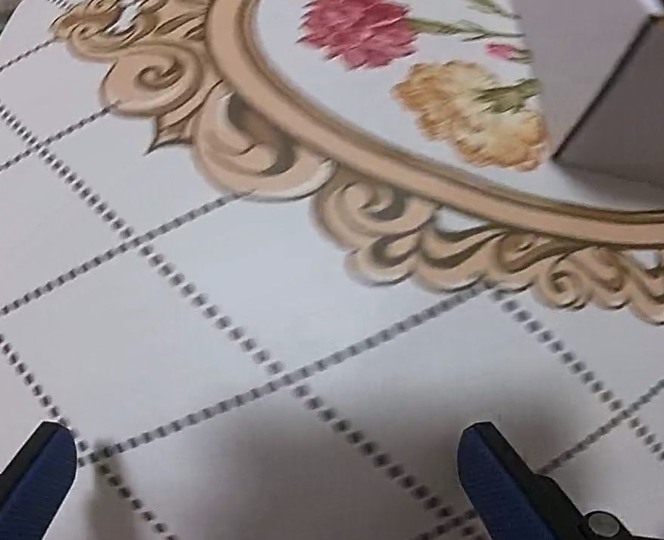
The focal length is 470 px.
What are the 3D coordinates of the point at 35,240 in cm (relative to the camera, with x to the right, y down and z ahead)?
(-9.9, -1.1, 13.3)

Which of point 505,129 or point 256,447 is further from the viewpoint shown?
point 505,129

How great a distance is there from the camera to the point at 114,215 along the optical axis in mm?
136

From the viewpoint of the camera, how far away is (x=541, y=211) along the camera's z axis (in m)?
0.138

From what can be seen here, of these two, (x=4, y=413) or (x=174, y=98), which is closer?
(x=4, y=413)

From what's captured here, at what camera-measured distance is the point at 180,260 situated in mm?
132

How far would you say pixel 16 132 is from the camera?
5.76 inches

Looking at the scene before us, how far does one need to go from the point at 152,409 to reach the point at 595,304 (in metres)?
0.136

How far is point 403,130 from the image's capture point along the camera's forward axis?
14.5cm

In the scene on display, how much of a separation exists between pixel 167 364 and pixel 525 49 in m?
0.171

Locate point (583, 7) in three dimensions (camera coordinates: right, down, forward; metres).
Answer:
(0.076, -0.076, 0.106)

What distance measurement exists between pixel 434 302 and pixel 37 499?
0.113 m

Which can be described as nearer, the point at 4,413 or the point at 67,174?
the point at 4,413

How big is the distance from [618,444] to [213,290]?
0.437ft

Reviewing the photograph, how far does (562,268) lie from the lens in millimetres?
132

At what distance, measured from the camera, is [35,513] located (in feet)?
0.243

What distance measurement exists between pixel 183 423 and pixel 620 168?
162 millimetres

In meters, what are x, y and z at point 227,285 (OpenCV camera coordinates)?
(-0.030, 0.004, 0.130)

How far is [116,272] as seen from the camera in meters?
0.130

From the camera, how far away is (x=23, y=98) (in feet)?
0.495

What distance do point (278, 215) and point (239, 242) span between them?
0.014 metres
